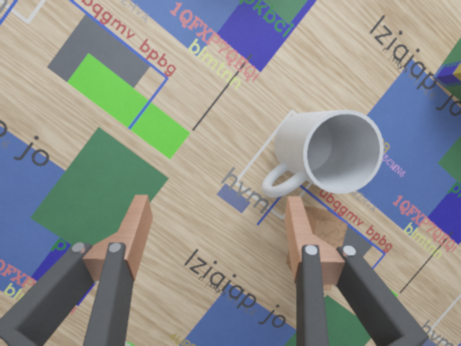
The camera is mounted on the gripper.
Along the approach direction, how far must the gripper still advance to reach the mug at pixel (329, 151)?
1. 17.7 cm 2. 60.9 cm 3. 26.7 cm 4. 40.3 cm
1.
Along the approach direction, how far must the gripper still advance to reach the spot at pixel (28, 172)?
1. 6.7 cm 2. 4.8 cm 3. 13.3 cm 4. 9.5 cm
3.
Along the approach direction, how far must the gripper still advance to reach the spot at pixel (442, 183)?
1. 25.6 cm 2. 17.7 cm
2.
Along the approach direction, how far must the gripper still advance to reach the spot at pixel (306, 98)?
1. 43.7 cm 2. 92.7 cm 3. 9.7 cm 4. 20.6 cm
4.
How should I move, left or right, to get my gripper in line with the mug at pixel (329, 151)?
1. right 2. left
1.
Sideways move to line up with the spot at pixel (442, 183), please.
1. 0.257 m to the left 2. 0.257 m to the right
2.
